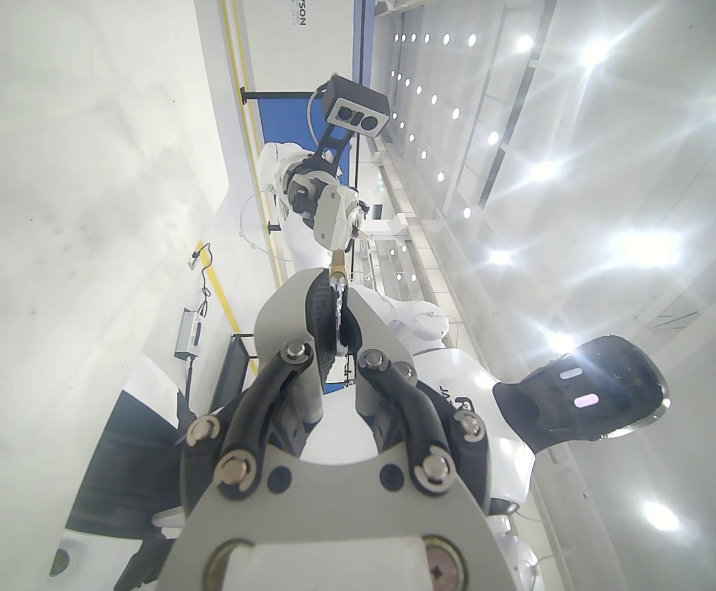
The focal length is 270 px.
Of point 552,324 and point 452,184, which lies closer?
point 552,324

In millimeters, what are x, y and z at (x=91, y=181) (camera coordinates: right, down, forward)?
(-269, -120, 263)

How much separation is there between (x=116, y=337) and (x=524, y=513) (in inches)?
274.77

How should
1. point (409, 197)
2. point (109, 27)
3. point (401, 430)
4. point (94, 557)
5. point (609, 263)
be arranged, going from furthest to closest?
point (409, 197)
point (609, 263)
point (94, 557)
point (109, 27)
point (401, 430)

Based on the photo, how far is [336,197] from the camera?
0.782 feet

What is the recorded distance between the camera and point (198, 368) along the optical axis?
66.66 inches

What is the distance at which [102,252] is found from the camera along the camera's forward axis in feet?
0.918

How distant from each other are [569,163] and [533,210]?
92.0 centimetres

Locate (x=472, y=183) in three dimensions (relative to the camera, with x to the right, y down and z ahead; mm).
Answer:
(2898, -2602, 6133)

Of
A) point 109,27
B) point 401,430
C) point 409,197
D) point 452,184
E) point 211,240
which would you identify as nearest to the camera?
point 401,430

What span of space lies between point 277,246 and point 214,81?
2.053 metres

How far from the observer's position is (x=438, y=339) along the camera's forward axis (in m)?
0.647

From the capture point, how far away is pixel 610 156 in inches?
146.75

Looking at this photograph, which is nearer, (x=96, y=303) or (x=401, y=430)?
(x=401, y=430)

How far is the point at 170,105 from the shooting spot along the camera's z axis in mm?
404

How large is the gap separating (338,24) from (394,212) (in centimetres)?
629.5

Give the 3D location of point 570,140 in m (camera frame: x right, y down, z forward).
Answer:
(3.714, -2.577, 4.198)

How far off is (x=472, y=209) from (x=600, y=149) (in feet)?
8.625

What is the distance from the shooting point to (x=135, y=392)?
0.699 meters

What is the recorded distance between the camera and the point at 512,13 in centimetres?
459.7

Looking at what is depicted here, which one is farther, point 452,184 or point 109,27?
point 452,184

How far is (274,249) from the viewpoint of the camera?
3836 mm

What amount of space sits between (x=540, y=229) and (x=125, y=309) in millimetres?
6103
